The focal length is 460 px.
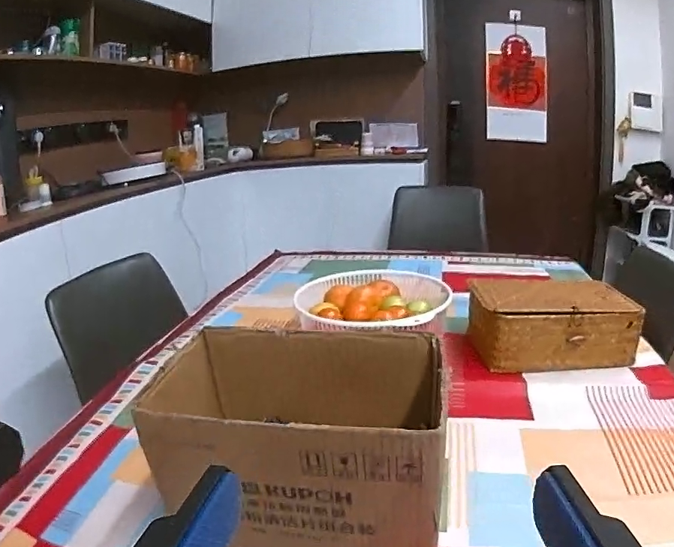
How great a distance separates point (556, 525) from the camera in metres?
0.088

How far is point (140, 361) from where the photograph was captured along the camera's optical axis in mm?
725

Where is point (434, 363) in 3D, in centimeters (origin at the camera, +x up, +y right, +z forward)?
(-8.0, 8.7, 40.3)

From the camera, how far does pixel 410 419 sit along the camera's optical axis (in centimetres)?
42.9

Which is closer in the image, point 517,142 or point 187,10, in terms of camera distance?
point 187,10

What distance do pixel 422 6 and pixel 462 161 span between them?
2.987ft

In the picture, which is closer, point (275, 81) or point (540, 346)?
point (540, 346)

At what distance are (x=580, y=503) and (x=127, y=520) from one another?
1.448 feet

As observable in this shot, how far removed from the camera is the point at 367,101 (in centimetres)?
226.0

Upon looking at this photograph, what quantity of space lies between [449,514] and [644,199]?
6.705ft

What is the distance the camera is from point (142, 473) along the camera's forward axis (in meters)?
0.452

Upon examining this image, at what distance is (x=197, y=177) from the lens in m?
1.830

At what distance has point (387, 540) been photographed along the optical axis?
0.998 feet

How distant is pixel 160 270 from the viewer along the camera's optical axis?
1140 mm

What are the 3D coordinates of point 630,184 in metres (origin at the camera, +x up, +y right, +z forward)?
(0.500, 1.433, 1.947)

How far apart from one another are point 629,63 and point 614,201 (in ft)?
2.532

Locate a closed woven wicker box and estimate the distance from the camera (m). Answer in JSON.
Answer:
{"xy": [554, 322], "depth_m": 0.587}

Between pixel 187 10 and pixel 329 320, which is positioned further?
pixel 187 10
